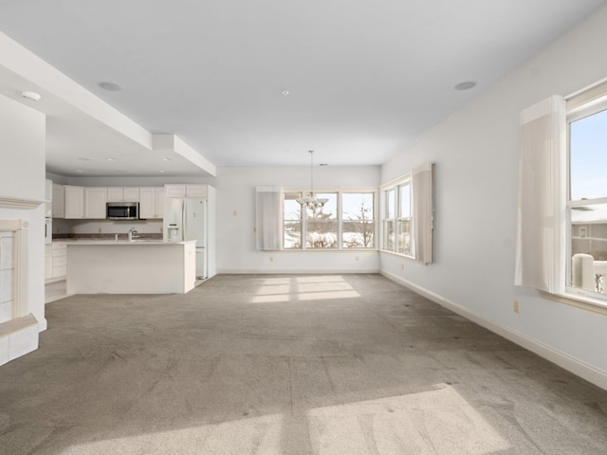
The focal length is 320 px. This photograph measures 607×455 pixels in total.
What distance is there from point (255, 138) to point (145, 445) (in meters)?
4.79

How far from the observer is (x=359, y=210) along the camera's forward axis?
8375 mm

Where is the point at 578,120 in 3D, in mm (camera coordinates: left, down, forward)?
(-2275, -884, 2643)

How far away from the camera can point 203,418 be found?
1978 millimetres

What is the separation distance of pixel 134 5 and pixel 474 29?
259 cm

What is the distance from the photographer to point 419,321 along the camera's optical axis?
4.02 m

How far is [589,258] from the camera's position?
2.58 m

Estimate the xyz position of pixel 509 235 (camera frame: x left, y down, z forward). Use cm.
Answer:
(-217, 8, 335)

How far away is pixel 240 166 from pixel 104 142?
3547mm

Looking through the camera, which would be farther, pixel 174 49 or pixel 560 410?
pixel 174 49

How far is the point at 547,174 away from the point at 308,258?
19.8 feet

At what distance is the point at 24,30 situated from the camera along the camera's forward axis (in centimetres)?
255

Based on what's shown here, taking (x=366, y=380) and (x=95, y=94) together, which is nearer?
(x=366, y=380)

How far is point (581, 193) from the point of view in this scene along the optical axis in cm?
260

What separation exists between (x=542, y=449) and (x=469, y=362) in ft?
3.64

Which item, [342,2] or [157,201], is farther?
[157,201]

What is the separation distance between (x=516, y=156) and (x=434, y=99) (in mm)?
1266

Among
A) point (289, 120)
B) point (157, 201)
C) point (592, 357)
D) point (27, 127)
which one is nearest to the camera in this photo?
point (592, 357)

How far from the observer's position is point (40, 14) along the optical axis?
2.36 m

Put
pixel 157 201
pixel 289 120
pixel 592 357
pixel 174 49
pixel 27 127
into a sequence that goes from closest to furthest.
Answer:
1. pixel 592 357
2. pixel 174 49
3. pixel 27 127
4. pixel 289 120
5. pixel 157 201

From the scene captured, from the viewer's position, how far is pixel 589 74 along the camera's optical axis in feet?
7.97

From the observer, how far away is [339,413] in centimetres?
202

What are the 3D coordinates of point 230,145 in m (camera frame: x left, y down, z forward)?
(1.39, -1.57, 6.10)
